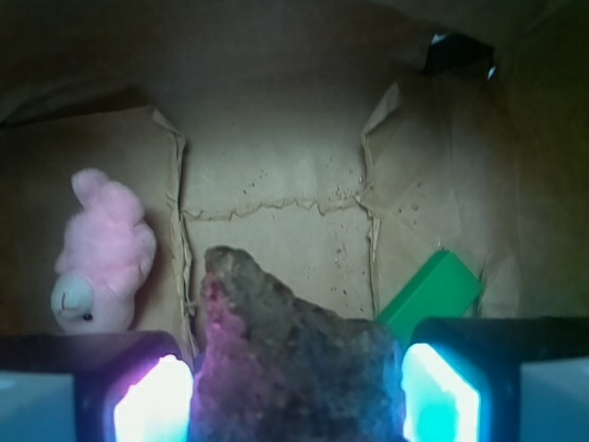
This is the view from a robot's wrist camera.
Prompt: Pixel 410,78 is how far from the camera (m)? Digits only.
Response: 0.224

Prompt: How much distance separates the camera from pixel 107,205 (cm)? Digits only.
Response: 17.0

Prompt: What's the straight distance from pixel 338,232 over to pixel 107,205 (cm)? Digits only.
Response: 13.1

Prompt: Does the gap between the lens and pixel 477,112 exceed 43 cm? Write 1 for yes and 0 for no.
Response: 0

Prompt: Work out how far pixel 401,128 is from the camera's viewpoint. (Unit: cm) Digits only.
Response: 22.0

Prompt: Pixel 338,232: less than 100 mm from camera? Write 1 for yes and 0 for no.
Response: 0

